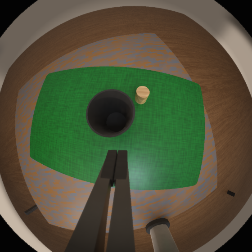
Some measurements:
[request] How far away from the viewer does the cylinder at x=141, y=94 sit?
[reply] It's about 0.214 m away.
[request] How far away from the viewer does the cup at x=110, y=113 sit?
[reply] It's about 0.244 m away.
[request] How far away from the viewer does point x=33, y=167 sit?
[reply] It's about 0.233 m away.
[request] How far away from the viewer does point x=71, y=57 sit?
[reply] It's about 0.293 m away.
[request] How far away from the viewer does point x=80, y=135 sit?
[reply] It's about 0.247 m away.
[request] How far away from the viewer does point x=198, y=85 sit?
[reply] It's about 0.267 m away.
